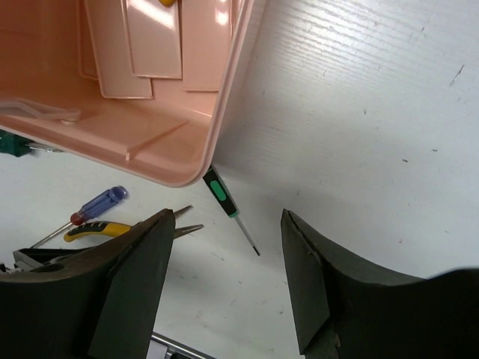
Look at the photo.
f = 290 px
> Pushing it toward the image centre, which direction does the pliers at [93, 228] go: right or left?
right
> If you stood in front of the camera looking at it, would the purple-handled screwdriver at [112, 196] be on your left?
no
